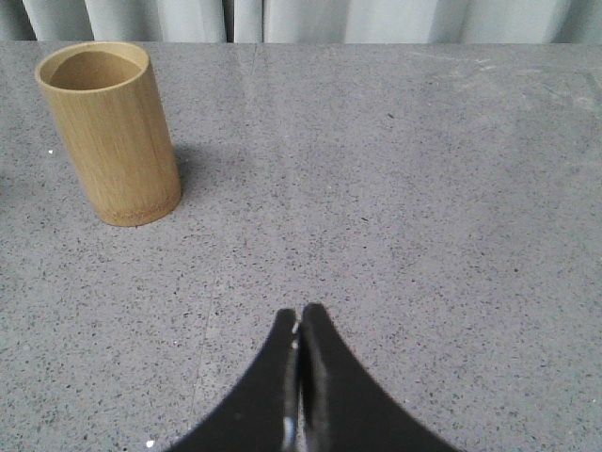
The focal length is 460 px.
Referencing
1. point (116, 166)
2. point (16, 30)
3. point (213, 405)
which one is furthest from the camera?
point (16, 30)

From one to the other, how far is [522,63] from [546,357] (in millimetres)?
447

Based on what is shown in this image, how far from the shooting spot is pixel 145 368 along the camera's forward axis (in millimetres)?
306

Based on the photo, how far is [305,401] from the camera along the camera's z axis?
0.309 ft

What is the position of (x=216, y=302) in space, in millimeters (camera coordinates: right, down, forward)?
(-60, 65, 343)

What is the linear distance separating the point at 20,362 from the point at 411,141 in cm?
39.6

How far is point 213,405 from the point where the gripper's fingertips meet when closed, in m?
0.20

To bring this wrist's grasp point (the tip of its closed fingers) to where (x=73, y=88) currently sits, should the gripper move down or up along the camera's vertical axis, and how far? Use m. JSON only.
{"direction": "up", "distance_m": 0.131}

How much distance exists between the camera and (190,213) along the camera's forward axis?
0.41m

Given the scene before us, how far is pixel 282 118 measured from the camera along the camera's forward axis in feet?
1.73

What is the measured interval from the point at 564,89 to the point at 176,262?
19.93 inches

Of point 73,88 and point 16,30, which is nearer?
point 73,88

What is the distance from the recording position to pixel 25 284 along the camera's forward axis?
0.35 metres

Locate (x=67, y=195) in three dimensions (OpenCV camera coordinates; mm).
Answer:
(-212, -18, 428)

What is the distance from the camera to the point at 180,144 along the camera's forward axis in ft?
1.60

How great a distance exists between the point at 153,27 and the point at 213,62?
0.468ft

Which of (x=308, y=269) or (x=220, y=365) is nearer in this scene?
(x=220, y=365)

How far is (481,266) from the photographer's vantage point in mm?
369

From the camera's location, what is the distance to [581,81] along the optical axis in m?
0.59

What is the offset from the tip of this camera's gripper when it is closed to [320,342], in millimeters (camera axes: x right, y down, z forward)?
(1, -7, -24)

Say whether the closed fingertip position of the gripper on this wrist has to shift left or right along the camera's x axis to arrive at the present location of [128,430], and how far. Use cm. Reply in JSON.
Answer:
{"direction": "left", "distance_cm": 10.4}

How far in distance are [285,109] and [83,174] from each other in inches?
9.80

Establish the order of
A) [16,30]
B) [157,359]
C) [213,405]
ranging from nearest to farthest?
[213,405] < [157,359] < [16,30]

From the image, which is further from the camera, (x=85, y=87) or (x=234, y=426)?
(x=85, y=87)

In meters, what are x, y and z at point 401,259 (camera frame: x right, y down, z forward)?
(0.083, 0.036, 0.374)

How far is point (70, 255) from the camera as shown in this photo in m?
0.38

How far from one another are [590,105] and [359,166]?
11.88 inches
